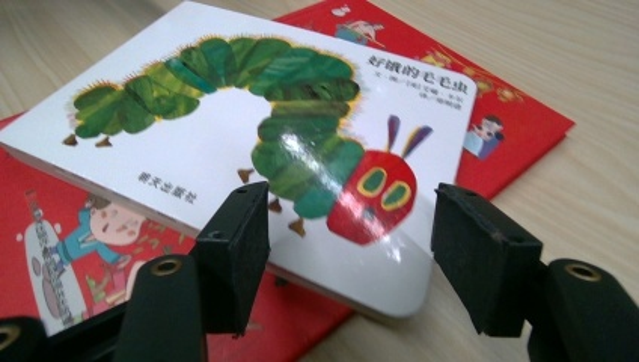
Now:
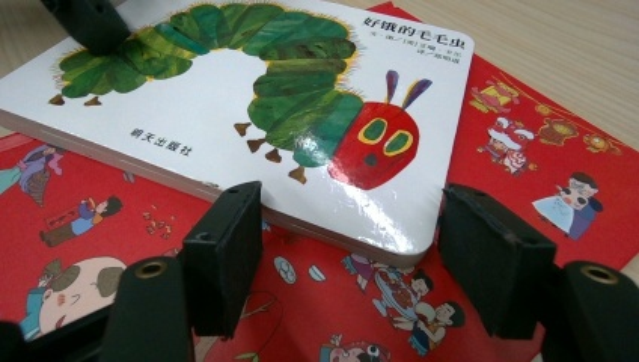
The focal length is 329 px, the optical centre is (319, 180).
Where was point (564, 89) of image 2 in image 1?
[492, 58]
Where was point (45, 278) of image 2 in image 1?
[89, 201]
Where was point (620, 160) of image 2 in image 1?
[521, 105]
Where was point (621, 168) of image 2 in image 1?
[522, 110]
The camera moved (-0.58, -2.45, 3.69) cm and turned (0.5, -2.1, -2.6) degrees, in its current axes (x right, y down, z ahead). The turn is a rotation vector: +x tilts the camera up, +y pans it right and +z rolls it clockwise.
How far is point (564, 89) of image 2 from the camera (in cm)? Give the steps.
Same point in image 1: (492, 58)
Lens distortion: small
With the camera's turn undone = (492, 58) rotated by (-0.5, 2.1, 2.6) degrees = (513, 67)
Shift in x = 513 - 564 = -51 px
Pixels from centre = 513 - 319 = 194 px
Depth = (focal length * move right - pixels from centre * move ahead) / shift = (329 * (-0.58) - 194 * 3.69) / (-51) = (-190.82 - 715.86) / (-51) = -906.68 / (-51) = 17.8 cm
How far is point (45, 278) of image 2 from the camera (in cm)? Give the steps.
Same point in image 1: (89, 201)
Lens distortion: small
With the camera's turn undone = (89, 201) rotated by (-0.5, 2.1, 2.6) degrees = (106, 193)
Shift in y = 193 - 278 = -85 px
Pixels from centre = 193 - 180 = 13 px
Depth = (focal length * move down - pixels from centre * move ahead) / shift = (329 * (-2.45) - 13 * 3.69) / (-85) = (-806.05 - 47.97) / (-85) = -854.02 / (-85) = 10.0 cm
